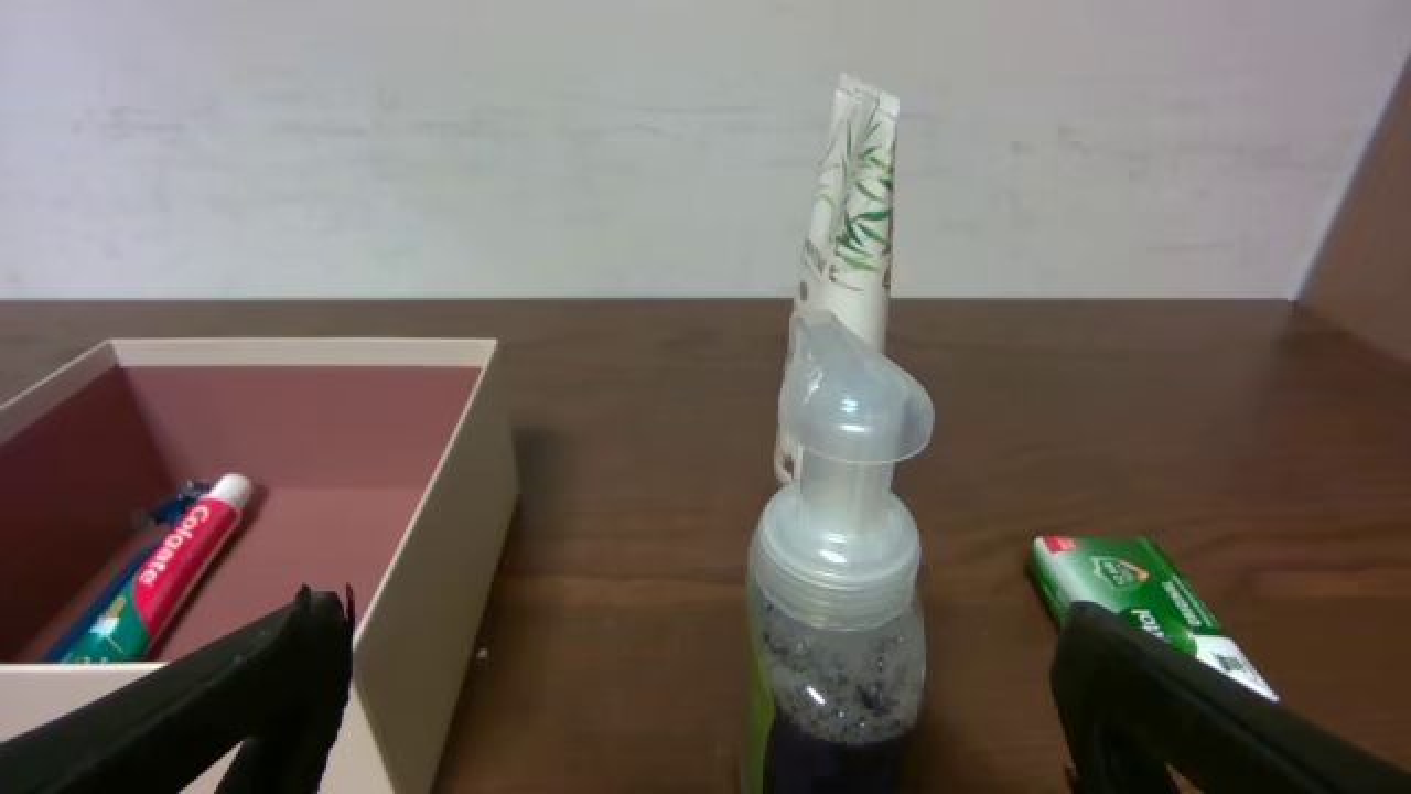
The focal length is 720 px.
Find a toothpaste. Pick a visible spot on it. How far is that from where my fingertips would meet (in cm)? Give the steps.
Where the fingertips would meet: pixel (697, 656), depth ≈ 9.5 cm
Toothpaste: pixel (139, 614), depth ≈ 29.1 cm
Ahead = object depth − fingertip depth = 29.1 − 9.5 = 19.6 cm
Right of the fingertips ≈ -23.0 cm
Down from the fingertips ≈ 5.6 cm
Total distance = √(ahead² + right² + down²) = √(19.6² + (-23.0)² + 5.6²) = 30.7 cm
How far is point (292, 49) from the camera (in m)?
0.512
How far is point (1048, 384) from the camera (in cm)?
49.6
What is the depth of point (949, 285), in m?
0.619
